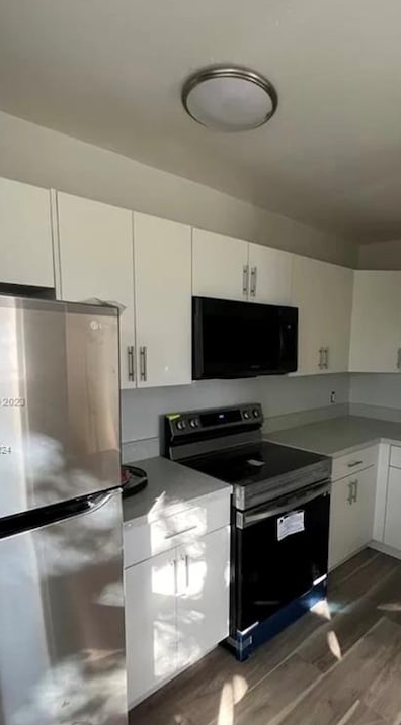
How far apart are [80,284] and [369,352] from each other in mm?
2354

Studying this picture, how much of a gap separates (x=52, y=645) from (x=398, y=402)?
130 inches

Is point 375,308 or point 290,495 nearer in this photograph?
point 290,495

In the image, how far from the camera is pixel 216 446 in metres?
2.49

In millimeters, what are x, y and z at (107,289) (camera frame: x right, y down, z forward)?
(-376, -267, 1830)

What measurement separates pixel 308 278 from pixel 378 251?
1347 mm

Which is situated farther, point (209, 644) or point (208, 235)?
point (208, 235)

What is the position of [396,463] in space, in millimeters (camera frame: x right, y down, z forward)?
(1375, 734, 2904)

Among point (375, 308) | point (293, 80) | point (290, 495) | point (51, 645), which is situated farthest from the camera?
point (375, 308)

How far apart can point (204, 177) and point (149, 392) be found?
1.17 metres

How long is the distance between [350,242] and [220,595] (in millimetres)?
3122

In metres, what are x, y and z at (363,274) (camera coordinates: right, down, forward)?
(1.20, -0.59, 3.35)

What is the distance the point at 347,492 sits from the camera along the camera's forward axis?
8.90 ft

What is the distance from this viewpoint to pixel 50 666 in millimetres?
990

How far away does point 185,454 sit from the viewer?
7.67ft

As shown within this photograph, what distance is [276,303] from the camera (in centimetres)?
262

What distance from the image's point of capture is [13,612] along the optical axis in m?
0.93

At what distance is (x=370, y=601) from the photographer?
7.76ft

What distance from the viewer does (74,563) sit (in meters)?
1.07

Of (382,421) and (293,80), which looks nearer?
(293,80)

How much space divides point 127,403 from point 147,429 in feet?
0.61

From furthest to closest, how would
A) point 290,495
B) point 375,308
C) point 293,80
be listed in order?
point 375,308, point 290,495, point 293,80

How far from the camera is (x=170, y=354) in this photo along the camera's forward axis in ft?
6.72
